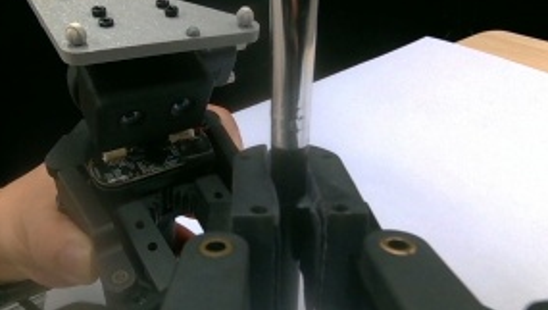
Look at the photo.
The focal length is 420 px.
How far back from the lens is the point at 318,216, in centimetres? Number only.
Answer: 8.3
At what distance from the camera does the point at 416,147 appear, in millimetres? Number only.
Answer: 376
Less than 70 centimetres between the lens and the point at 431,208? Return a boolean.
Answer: True
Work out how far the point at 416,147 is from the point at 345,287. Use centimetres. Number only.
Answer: 31.5
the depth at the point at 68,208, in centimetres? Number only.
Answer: 14.8
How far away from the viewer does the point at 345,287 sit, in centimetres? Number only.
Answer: 8.3
